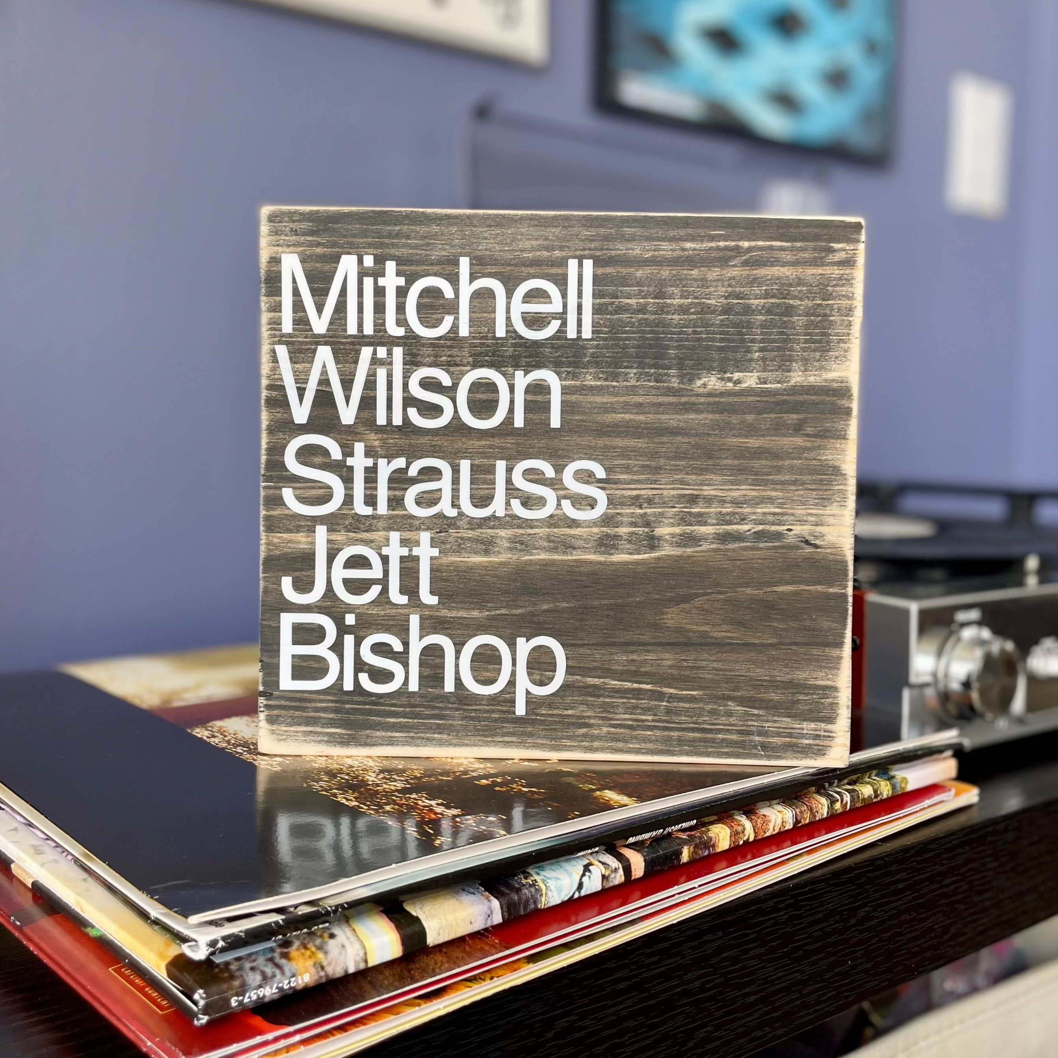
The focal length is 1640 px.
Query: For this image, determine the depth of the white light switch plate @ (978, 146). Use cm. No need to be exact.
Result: 132 cm.
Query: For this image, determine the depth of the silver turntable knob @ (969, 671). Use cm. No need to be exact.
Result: 66 cm.
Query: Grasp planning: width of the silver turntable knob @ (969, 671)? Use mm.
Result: 39 mm.
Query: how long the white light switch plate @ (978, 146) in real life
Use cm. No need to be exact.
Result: 11 cm.
